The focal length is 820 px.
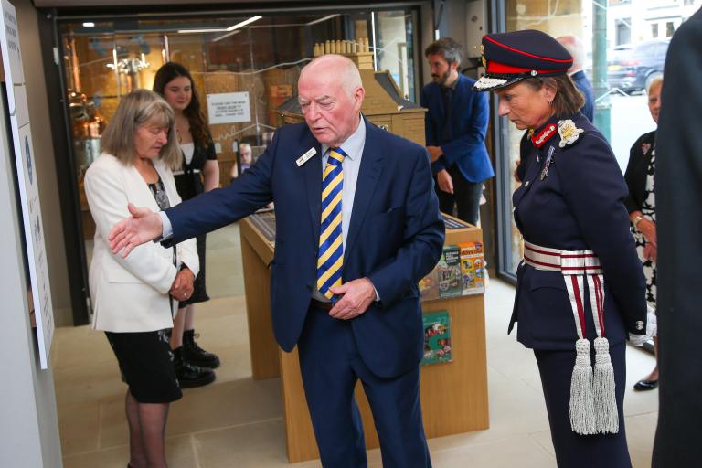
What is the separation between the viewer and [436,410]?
379cm

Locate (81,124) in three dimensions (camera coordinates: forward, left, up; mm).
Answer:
(6172, 2032, 825)

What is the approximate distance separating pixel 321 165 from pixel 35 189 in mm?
871

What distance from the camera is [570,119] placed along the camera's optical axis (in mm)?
2369

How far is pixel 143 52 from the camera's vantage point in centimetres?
620

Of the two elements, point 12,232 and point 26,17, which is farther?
point 26,17

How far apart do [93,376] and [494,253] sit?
3314 millimetres

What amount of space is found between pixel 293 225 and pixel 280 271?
165mm

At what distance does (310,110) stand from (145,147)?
110 centimetres

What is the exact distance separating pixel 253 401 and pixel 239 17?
316cm

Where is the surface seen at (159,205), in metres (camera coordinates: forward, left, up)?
(3.38, 0.79, 0.12)

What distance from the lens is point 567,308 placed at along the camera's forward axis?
7.86 ft

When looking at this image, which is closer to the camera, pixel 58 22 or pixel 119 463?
pixel 119 463

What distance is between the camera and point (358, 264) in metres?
2.60

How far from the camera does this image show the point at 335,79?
2.45 meters

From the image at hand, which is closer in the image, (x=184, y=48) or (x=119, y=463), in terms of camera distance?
(x=119, y=463)

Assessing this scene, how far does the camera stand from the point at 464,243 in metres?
3.65

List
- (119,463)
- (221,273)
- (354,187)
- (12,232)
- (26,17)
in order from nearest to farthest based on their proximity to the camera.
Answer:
1. (12,232)
2. (354,187)
3. (119,463)
4. (26,17)
5. (221,273)

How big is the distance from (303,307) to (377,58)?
425 centimetres

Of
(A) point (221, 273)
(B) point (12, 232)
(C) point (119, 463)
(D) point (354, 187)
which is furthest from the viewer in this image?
(A) point (221, 273)

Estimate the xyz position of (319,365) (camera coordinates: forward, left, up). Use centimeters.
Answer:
(271, 10, -43)

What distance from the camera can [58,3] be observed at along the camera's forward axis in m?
5.55

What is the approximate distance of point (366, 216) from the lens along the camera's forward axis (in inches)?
100
